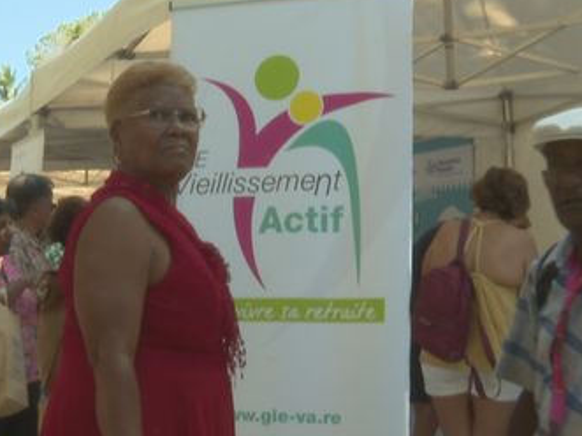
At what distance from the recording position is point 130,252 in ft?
7.87

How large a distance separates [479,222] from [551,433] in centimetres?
320

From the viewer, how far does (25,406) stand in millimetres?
5084

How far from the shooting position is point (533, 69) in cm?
883

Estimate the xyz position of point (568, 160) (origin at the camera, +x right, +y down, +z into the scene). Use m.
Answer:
(0.59, -0.12, 2.46)

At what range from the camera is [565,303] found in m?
2.49

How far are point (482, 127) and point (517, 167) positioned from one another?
0.45 m

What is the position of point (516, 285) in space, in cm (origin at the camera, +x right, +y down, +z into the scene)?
(107, 32, 551)

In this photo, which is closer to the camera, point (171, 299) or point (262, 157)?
point (171, 299)

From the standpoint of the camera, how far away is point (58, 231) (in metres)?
4.87

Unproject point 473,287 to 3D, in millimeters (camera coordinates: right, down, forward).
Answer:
(878, 335, 5546)

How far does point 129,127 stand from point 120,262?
1.27 feet

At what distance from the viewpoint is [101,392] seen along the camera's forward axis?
2362mm

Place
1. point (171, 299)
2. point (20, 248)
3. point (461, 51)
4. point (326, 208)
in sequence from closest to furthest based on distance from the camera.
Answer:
1. point (171, 299)
2. point (326, 208)
3. point (20, 248)
4. point (461, 51)

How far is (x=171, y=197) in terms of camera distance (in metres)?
2.66

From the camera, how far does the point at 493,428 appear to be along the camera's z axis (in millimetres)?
5573

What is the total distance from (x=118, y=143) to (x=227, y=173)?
1.77 meters

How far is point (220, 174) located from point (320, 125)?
1.44ft

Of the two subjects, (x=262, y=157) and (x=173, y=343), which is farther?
(x=262, y=157)

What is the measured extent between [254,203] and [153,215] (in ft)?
6.17

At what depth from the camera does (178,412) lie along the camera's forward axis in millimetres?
2491

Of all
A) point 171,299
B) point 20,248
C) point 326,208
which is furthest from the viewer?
point 20,248

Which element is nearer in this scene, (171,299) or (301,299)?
(171,299)
